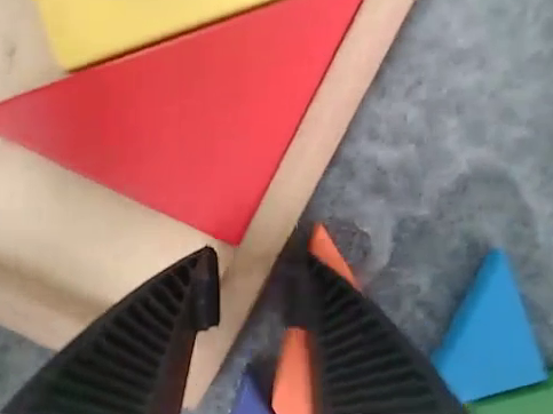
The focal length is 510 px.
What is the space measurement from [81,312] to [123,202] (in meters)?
0.030

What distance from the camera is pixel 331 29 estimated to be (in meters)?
0.116

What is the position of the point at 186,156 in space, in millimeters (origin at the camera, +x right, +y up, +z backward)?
(-21, 12, -121)

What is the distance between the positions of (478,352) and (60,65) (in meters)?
0.123

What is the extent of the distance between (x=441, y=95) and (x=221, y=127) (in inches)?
2.12

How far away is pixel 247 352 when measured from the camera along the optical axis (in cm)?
13.8

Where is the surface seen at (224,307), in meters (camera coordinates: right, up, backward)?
(-0.013, -0.025, -0.129)

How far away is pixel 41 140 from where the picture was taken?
0.391 ft

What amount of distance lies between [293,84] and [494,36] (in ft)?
0.164

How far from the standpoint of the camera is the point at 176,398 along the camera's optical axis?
0.318 ft

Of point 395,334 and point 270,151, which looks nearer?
point 395,334

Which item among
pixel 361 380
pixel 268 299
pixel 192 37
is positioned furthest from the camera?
pixel 268 299

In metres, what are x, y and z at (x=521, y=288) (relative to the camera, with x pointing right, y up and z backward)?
(0.062, -0.021, -0.135)

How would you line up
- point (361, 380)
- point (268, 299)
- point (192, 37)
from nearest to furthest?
point (361, 380) → point (192, 37) → point (268, 299)

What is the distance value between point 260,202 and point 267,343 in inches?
1.55

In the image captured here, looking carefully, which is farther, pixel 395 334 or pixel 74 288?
pixel 74 288

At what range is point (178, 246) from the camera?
13.1cm

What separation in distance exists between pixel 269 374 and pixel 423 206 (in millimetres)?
60

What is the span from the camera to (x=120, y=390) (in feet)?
0.276

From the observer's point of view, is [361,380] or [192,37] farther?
[192,37]

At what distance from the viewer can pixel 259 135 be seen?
0.121 meters

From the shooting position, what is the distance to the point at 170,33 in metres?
0.115

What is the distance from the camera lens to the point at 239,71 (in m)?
0.117
